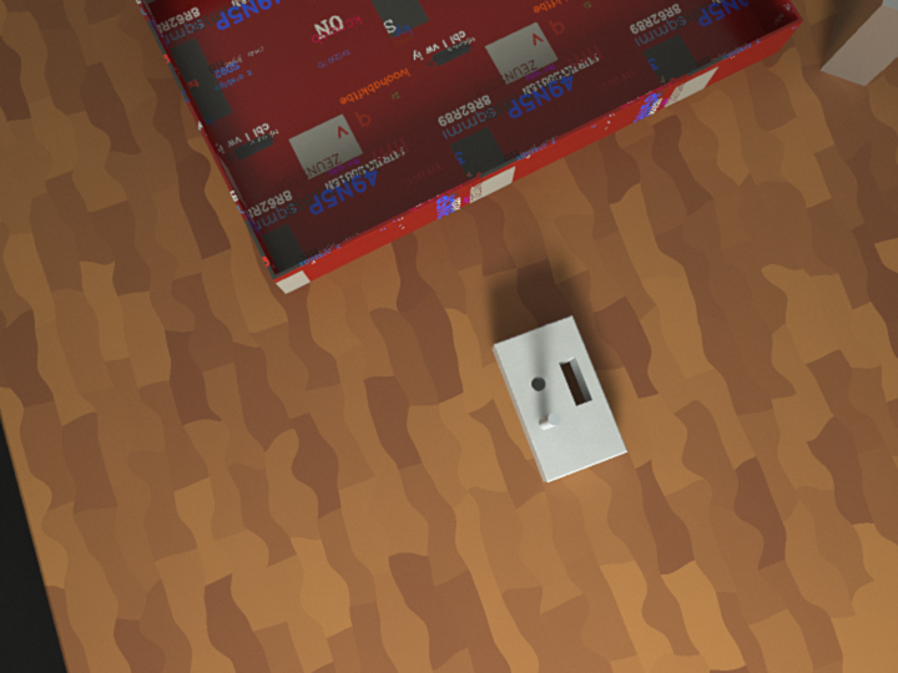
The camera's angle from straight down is 9°.
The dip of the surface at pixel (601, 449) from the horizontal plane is 0°.
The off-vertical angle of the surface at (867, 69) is 0°.
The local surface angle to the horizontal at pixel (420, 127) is 0°.
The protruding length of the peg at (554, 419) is 3 cm.
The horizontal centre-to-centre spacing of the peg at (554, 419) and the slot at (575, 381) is 2 cm.
